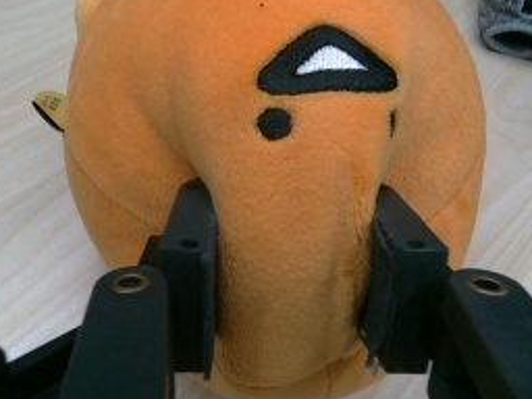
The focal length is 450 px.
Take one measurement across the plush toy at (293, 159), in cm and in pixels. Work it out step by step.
Real size ≈ 10.6 cm
Opposite edges: (88, 228), (479, 97)
Apparent size = sqrt((479 - 88)^2 + (228 - 97)^2) = 412 px
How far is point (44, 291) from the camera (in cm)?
15.9
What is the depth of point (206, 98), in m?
0.082
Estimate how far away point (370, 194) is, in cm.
8.7
